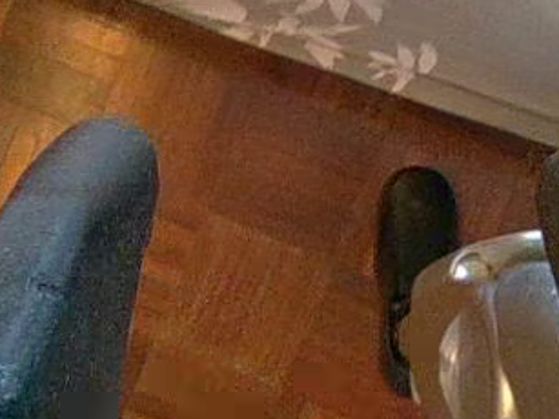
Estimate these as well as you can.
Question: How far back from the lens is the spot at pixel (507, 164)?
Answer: roughly 26.3 in

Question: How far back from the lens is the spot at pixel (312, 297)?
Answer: roughly 27.7 in

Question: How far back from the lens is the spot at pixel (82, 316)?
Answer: roughly 2.8 in

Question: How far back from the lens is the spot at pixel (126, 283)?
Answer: roughly 3.5 in

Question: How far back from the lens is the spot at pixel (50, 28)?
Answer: roughly 27.8 in

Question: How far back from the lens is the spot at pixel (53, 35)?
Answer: roughly 27.8 in

